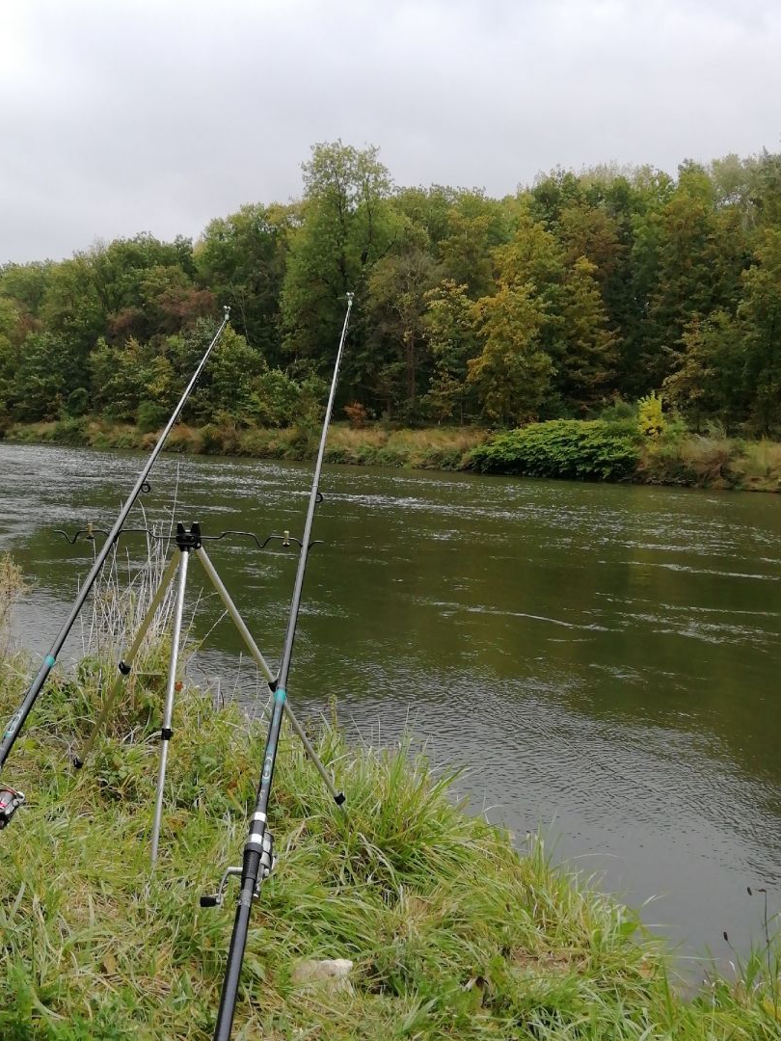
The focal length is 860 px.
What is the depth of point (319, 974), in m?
2.775
